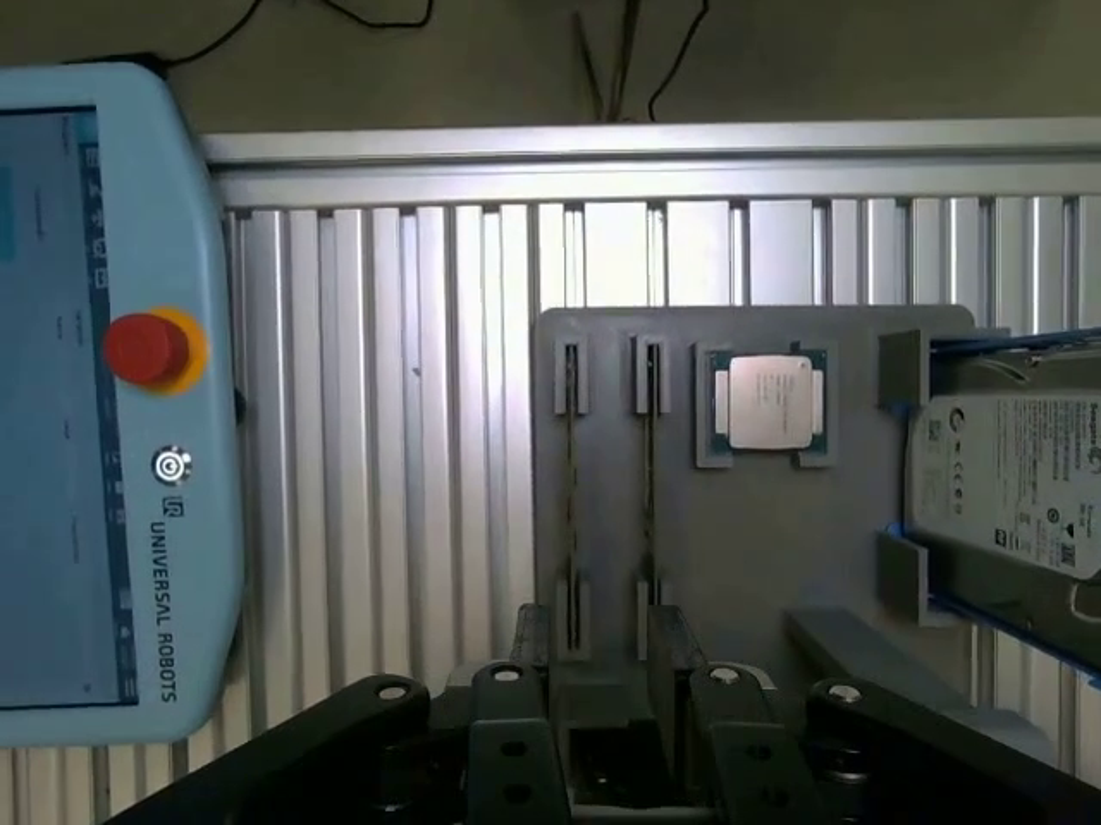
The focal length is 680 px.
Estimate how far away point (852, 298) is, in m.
0.325
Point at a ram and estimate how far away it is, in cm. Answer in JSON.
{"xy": [649, 501], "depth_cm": 31.8}
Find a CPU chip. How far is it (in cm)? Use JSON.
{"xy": [769, 408], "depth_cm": 30.6}
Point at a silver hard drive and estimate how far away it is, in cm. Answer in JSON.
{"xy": [1014, 483], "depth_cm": 24.1}
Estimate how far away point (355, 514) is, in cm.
33.1
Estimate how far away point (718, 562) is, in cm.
32.1
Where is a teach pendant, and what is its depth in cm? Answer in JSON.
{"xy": [104, 394], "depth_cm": 29.2}
